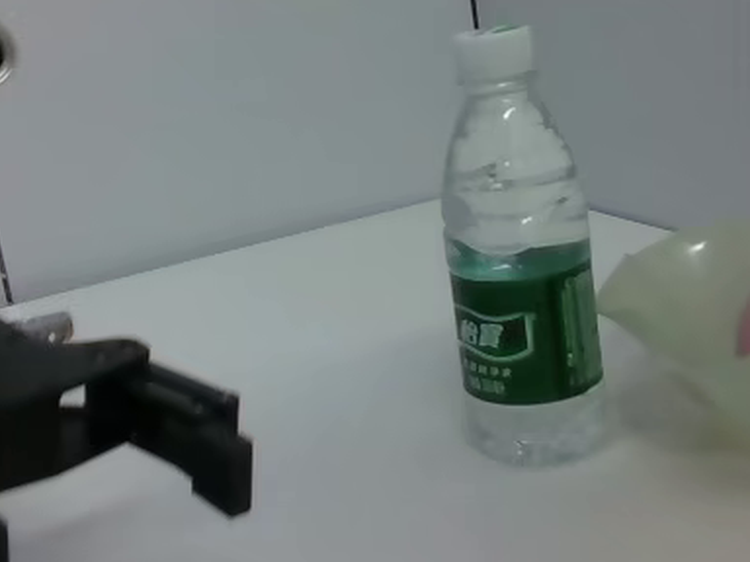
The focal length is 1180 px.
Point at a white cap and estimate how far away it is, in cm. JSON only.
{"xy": [499, 53], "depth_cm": 45.9}
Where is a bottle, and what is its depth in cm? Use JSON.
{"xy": [516, 205], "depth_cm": 46.5}
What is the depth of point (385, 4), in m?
0.940
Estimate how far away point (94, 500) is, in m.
0.519
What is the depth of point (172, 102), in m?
0.888
